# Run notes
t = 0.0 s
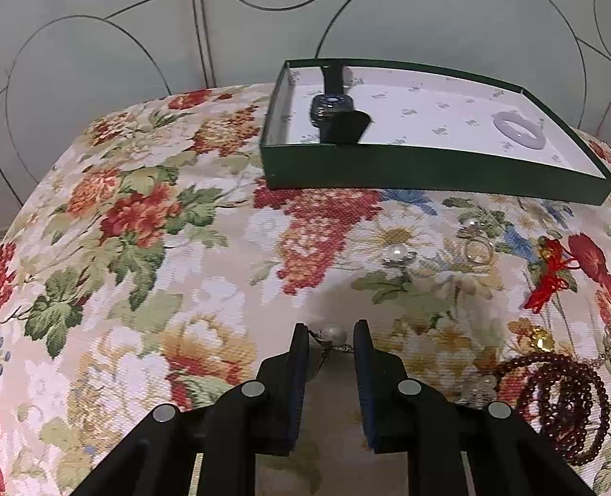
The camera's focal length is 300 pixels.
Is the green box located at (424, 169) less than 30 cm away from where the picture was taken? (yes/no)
yes
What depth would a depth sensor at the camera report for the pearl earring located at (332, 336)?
approx. 13.0 cm
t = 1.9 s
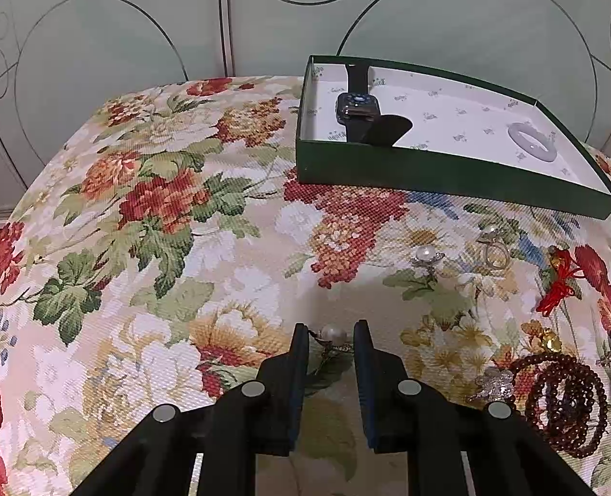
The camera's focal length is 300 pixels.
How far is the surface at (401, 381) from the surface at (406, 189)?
approx. 15.3 cm
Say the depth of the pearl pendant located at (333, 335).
approx. 13.6 cm
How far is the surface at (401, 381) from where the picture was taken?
approx. 7.6 cm
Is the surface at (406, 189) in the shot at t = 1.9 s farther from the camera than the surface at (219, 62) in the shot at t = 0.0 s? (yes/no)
no
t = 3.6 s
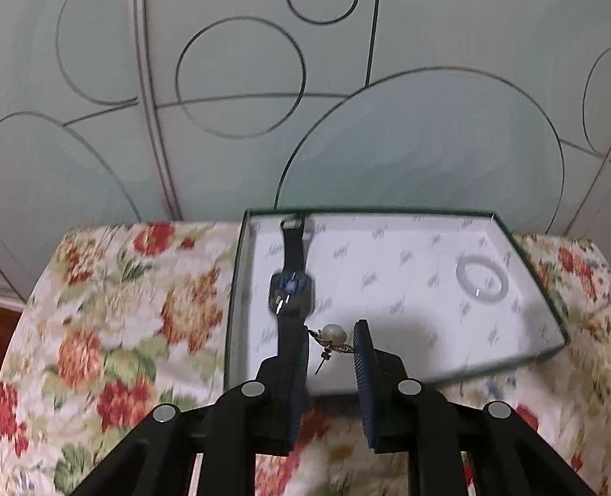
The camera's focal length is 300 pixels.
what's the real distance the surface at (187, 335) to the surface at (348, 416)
approx. 16.1 cm
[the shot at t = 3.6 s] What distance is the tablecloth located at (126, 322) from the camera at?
approx. 25.9 cm
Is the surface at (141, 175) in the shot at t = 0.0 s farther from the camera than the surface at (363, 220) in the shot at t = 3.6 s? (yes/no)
no
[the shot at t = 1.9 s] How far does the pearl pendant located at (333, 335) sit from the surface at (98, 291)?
approx. 14.5 cm
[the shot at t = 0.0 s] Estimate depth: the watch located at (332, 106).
approx. 23.9 cm
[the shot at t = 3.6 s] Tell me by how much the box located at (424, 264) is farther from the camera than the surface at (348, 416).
approx. 11.7 cm
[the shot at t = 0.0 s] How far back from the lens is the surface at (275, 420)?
approx. 6.8 cm
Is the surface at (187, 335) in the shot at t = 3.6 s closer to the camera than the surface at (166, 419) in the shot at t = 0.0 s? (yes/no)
no
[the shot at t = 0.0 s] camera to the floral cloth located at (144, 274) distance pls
approx. 16.0 cm
